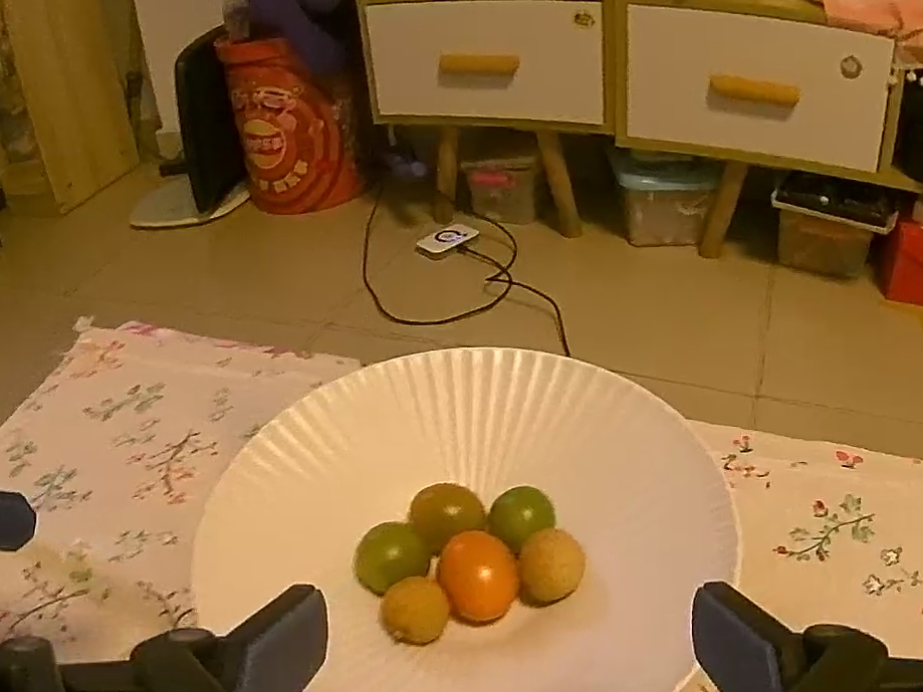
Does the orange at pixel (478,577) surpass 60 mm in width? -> No
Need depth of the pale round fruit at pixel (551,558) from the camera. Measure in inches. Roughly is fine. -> 11 in
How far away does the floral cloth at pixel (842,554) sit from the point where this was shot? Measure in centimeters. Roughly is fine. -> 30 cm
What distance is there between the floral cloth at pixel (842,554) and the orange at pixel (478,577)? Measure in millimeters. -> 158 mm
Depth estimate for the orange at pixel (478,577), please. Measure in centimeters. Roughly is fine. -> 28 cm
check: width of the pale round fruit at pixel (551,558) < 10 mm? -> No
